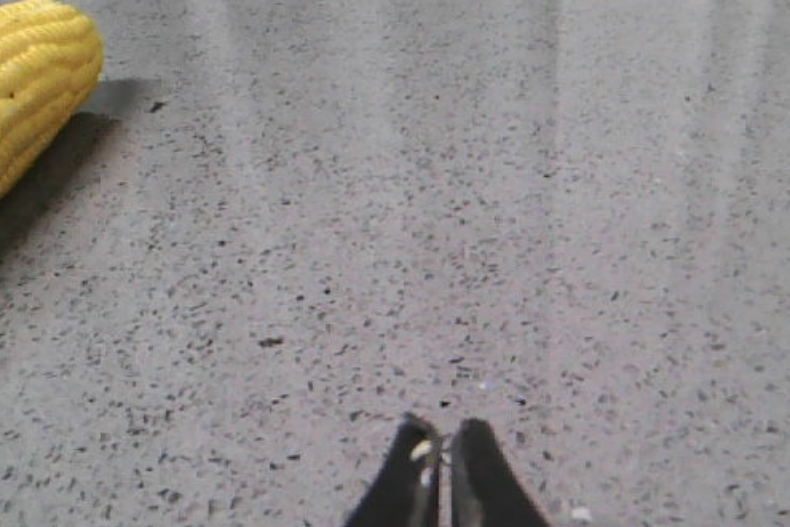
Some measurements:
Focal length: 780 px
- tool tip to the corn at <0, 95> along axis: 15.0 cm
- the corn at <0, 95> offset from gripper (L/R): 13.6 cm to the left
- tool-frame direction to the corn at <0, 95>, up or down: up
